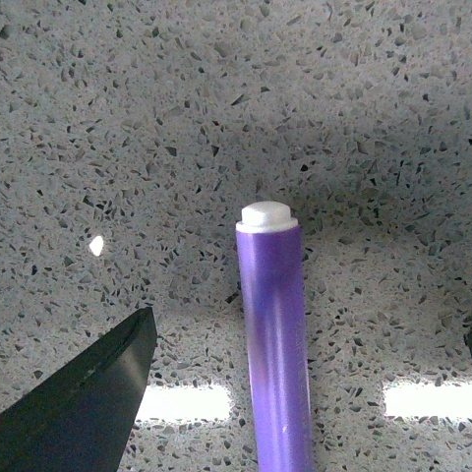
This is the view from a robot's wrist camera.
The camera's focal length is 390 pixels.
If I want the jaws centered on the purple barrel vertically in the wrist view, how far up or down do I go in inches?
Move 0.1 inches down.
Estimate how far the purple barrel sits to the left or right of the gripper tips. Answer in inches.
About 0.3 inches to the left, I think.
